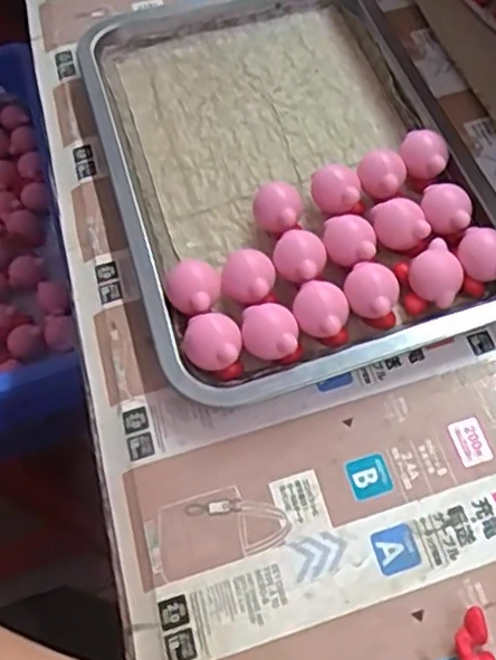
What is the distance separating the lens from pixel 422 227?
0.386 m

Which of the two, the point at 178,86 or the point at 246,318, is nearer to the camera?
the point at 246,318

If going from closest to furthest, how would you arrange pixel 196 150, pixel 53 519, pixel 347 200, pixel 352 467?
pixel 352 467
pixel 347 200
pixel 196 150
pixel 53 519

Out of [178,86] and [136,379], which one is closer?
[136,379]

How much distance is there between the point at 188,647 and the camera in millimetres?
334

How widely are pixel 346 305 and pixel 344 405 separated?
53 mm

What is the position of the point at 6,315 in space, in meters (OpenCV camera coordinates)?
(-0.208, -0.014, 0.635)

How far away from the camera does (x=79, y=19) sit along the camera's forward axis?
531mm

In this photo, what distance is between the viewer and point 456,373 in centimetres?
38.2

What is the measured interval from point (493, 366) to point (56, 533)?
0.597 metres

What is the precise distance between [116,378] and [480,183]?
9.38 inches

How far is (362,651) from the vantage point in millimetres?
326

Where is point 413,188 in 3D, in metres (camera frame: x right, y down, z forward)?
(0.101, -0.086, 0.423)

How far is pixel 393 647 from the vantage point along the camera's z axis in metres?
0.325

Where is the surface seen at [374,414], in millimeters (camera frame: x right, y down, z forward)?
(67, 44, 375)

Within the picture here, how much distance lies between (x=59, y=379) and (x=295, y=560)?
0.919 ft

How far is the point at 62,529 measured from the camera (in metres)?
0.823

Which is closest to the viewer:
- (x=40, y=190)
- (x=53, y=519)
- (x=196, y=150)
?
(x=196, y=150)

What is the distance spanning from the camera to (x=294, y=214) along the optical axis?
1.313 feet

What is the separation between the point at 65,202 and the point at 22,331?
0.659 ft

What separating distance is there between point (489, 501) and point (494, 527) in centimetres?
1.2

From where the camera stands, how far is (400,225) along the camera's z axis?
1.281 feet

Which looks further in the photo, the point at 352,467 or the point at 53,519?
the point at 53,519
